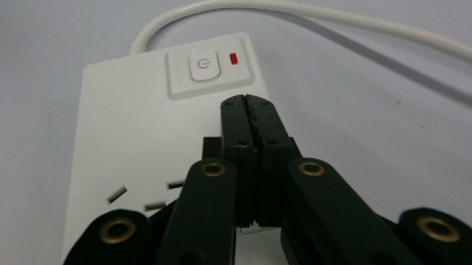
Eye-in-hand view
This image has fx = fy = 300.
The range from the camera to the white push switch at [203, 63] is 13.5 cm.
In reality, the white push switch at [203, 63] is 1.2 cm wide.
